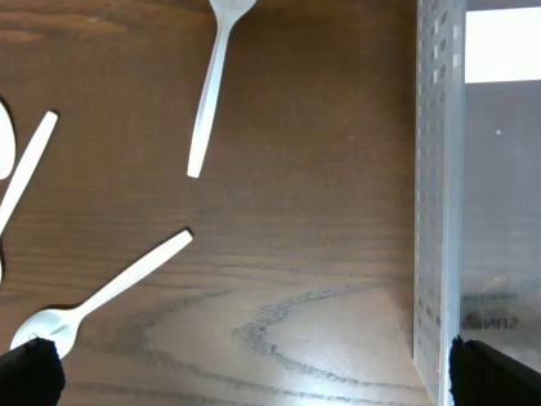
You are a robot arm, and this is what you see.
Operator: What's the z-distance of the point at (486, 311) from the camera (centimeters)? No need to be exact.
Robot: approx. 29 centimetres
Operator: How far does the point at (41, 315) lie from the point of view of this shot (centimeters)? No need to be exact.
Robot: approx. 30 centimetres
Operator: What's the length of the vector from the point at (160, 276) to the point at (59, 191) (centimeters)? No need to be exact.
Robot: approx. 9 centimetres
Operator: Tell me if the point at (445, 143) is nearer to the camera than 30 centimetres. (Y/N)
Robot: Y
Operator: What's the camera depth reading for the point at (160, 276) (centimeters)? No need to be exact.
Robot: approx. 29 centimetres
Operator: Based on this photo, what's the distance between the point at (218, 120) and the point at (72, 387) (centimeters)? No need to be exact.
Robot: approx. 22 centimetres
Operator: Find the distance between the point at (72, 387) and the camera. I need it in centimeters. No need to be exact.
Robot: approx. 30 centimetres
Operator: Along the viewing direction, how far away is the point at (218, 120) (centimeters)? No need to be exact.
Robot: approx. 29 centimetres
